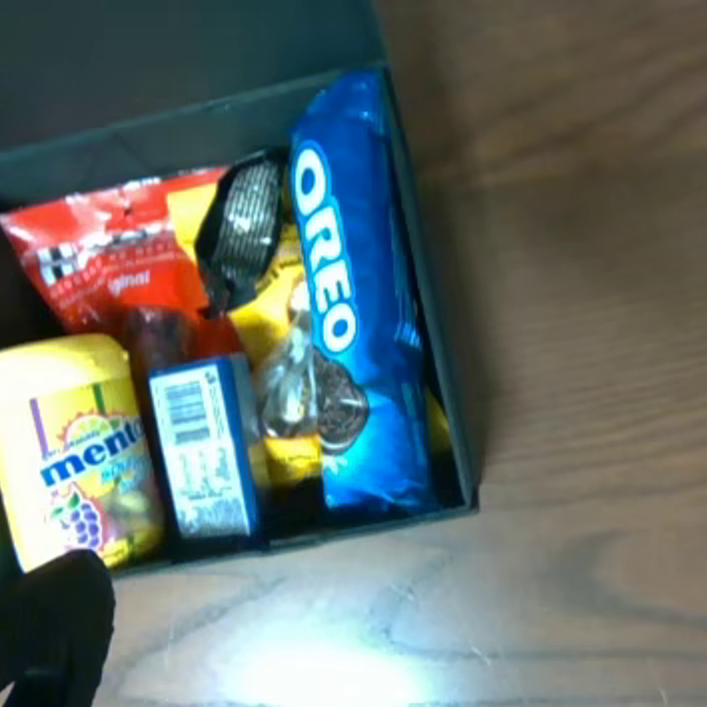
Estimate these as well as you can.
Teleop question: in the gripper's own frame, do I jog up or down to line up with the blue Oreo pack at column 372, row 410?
down
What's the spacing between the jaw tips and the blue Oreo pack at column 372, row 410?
145 mm
